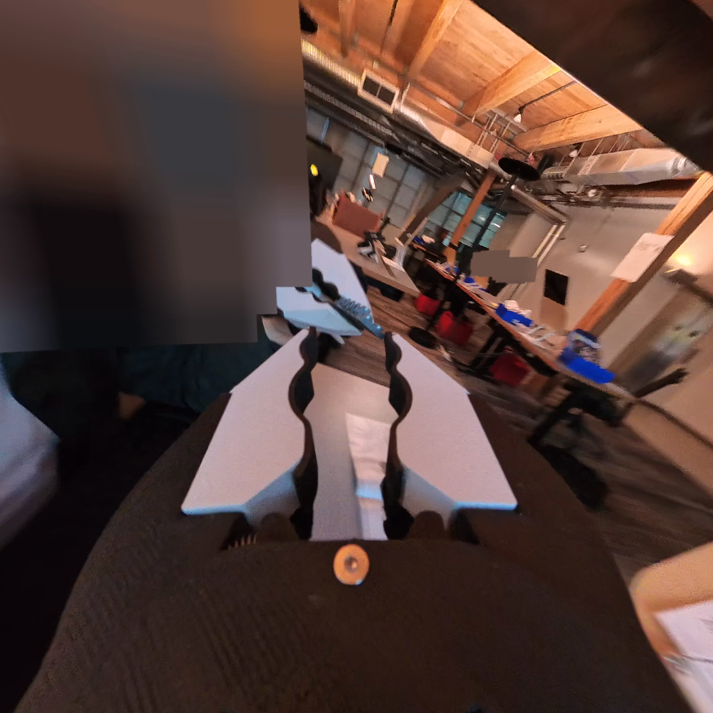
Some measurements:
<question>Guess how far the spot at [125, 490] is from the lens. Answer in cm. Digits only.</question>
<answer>32.2</answer>
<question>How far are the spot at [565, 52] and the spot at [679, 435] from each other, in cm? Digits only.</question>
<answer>597.8</answer>
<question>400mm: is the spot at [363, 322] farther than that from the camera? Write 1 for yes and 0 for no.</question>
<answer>0</answer>
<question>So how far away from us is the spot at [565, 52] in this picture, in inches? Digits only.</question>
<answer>79.8</answer>
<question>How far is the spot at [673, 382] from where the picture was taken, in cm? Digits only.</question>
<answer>236.6</answer>
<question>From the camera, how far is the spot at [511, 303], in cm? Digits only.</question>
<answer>289.4</answer>
